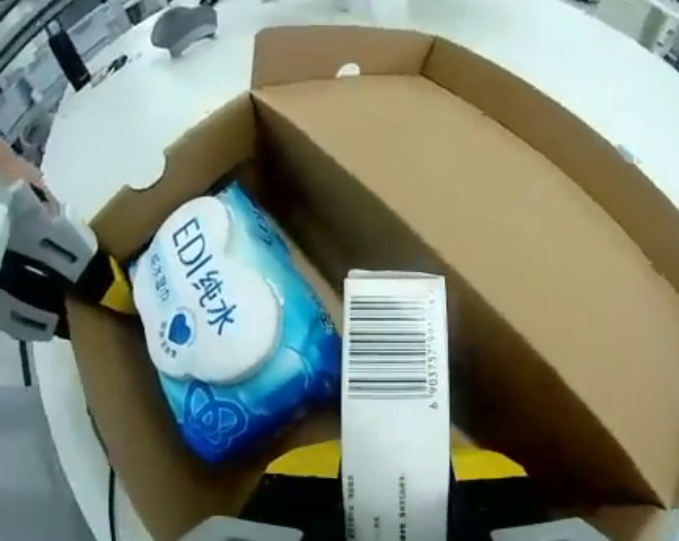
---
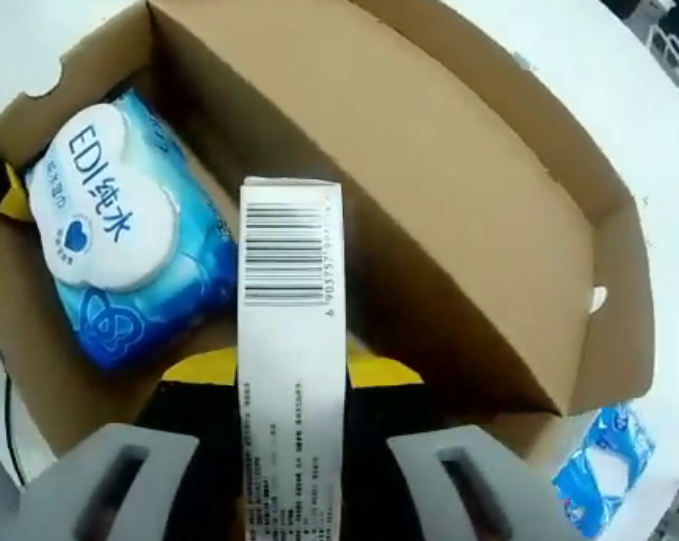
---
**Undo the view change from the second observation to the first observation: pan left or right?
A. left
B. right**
B

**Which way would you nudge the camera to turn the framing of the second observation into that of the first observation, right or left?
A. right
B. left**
B

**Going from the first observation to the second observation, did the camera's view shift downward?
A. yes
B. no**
A

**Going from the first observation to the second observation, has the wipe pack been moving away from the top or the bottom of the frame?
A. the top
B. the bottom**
B

